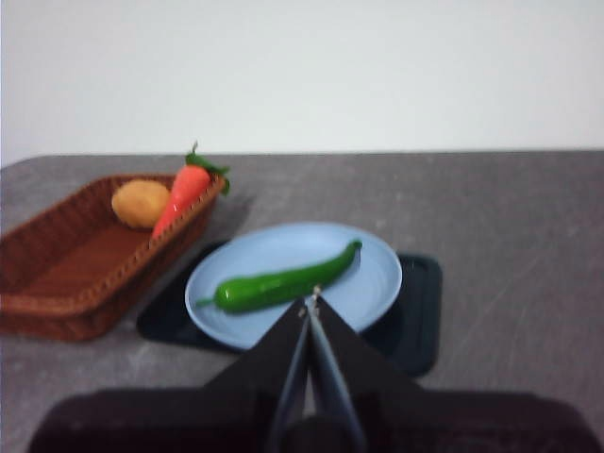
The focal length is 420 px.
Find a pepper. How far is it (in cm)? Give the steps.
Pixel: (284, 284)
Edge pixels: (215, 304), (353, 260)
Apparent size = sqrt((353 - 215)^2 + (304 - 260)^2) = 145 px
Real size: about 13.7 cm
Distance from the camera = focal length * real size / apparent size = 420 * 13.7 / 145 = 39.7 cm
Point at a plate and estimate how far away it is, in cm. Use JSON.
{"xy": [377, 274], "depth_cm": 40.3}
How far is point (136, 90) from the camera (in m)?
0.802
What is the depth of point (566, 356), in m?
0.316
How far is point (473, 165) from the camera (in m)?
0.652
